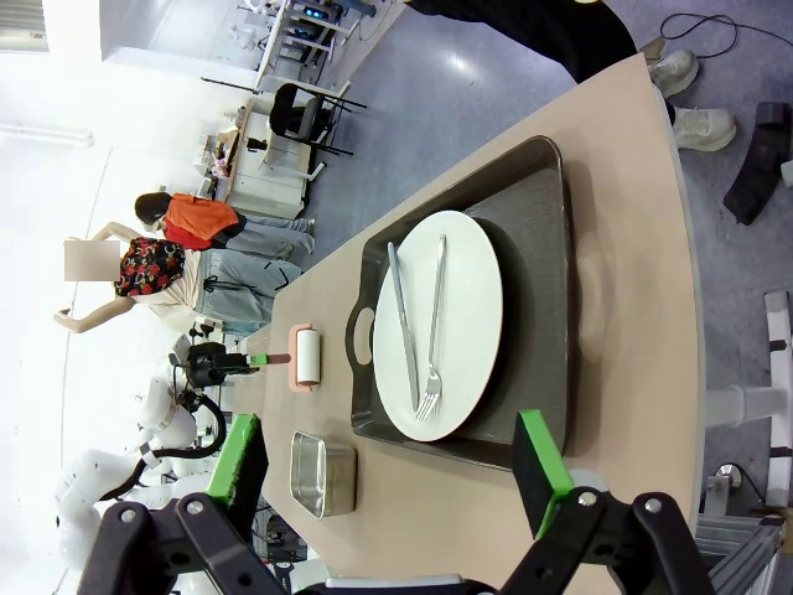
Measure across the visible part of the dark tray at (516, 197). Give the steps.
Real span ≈ 29.7 cm
Opposite edges: (459, 182), (459, 458)
Span in pixels = 458 − 182 = 276 px
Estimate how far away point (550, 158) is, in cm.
38.4
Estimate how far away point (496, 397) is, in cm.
42.1
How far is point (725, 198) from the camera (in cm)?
89.5
